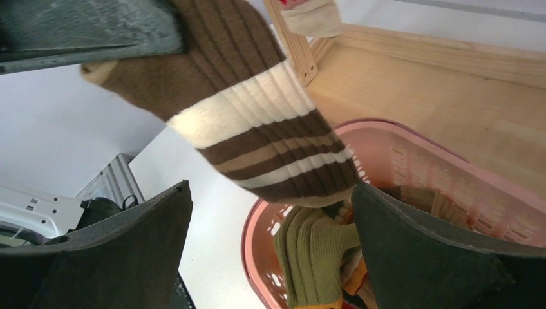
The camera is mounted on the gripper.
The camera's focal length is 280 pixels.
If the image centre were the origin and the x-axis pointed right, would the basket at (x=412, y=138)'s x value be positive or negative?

positive

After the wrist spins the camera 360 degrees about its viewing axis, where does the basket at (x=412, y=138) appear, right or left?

right

